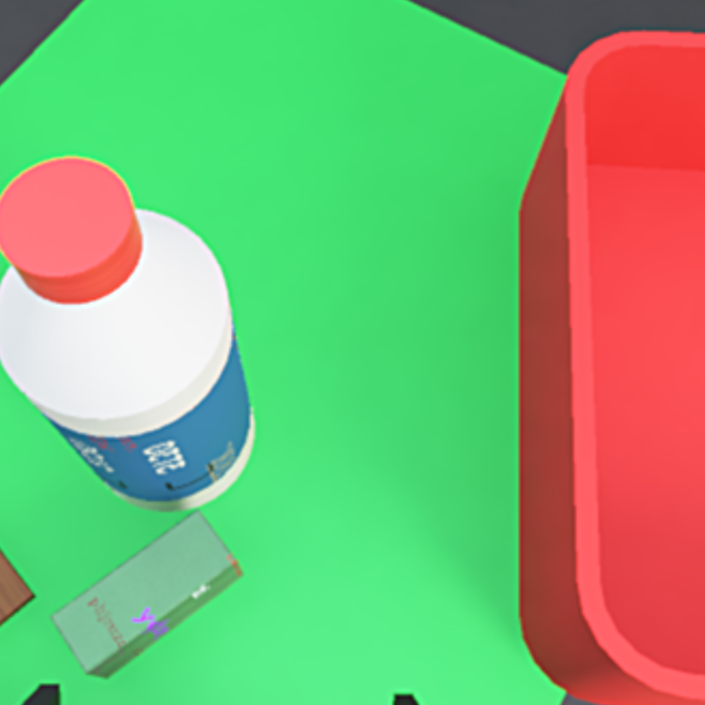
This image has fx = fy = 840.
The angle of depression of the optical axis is 65°.
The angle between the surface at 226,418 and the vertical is 0°.
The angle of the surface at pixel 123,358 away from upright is 33°.
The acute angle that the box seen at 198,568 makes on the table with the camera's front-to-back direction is 47°.
